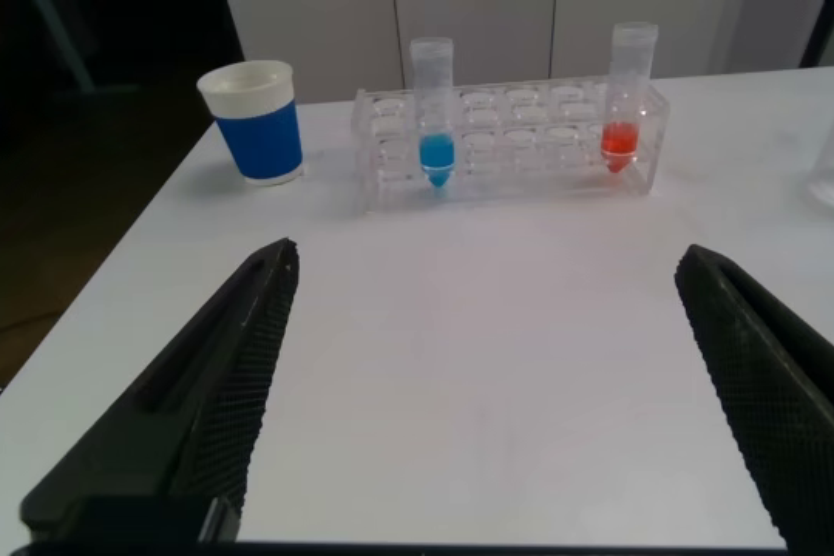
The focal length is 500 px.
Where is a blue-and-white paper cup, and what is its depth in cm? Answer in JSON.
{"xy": [261, 107], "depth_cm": 40.8}
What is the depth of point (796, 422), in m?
0.076
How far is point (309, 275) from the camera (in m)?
0.357
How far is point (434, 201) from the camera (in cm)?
41.9
